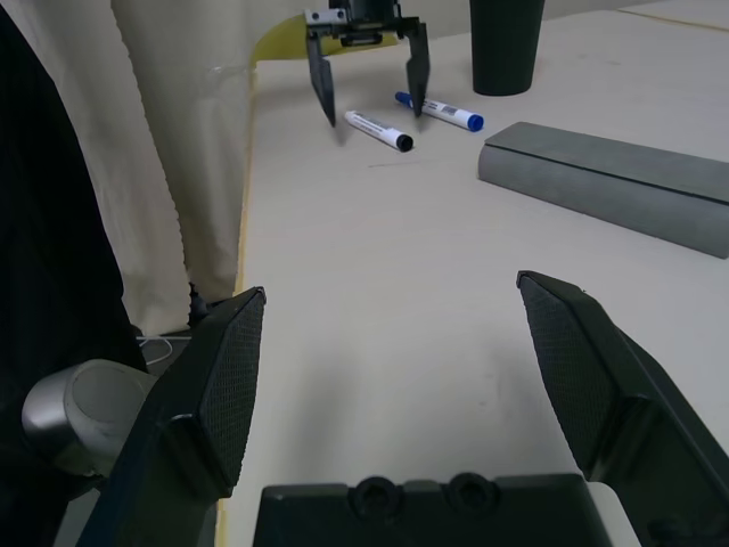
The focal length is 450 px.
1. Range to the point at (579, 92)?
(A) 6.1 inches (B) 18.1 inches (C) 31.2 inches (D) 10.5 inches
B
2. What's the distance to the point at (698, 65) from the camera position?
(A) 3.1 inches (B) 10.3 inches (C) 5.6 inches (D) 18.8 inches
D
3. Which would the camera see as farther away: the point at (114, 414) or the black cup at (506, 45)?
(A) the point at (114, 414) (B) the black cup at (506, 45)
B
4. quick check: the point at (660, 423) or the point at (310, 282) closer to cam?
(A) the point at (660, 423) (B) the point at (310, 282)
A
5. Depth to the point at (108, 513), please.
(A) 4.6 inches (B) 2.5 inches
B
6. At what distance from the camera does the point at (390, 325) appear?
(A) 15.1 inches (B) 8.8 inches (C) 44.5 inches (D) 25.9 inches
B
